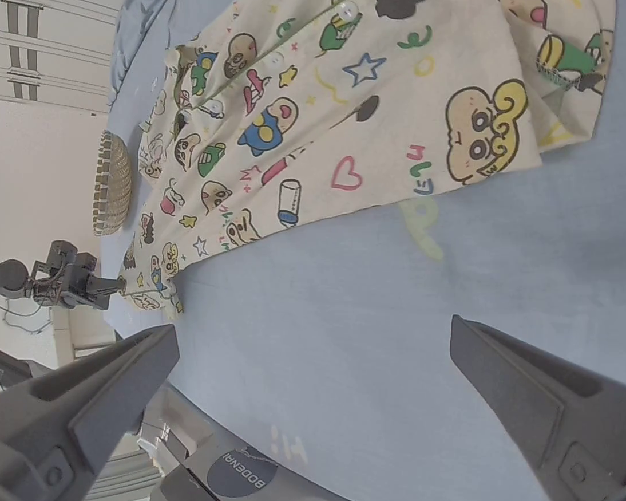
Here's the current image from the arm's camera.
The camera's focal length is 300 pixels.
camera-to-point 319,384 distance:
22.7 centimeters
point 165,299 depth estimate:
40.4 centimeters
point 462,6 depth estimate:
11.3 centimeters
point 414,147 camera distance:
14.9 centimeters
depth at point 388,181:
16.5 centimeters
point 494,354 observed depth:
7.2 centimeters
